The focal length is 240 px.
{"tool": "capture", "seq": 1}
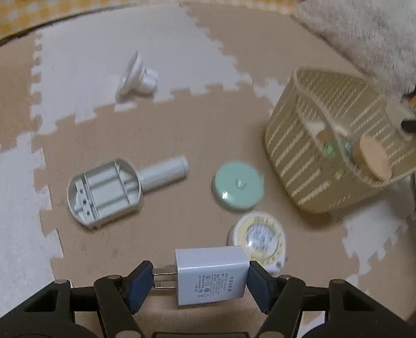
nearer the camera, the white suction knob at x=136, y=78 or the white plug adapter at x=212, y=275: the white plug adapter
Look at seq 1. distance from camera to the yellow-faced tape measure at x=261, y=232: 20.6 cm
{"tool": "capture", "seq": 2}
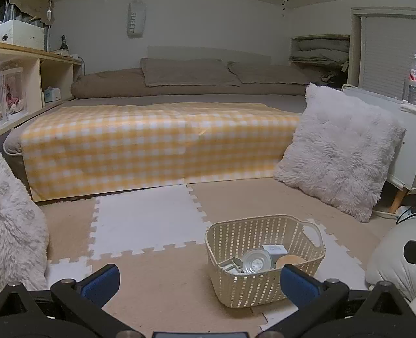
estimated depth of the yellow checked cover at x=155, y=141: 68.1 cm
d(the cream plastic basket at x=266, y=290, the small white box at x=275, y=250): 12.6 cm
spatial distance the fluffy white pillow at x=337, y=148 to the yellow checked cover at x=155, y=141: 53.2 cm
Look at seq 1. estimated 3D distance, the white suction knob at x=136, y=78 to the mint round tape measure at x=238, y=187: 15.6 cm
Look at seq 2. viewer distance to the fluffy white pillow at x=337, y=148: 65.0 cm
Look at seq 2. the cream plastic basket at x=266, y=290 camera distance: 32.9 cm
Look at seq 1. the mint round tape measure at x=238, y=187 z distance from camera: 22.6 cm
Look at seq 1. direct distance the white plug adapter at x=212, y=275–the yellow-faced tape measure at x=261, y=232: 8.8 cm
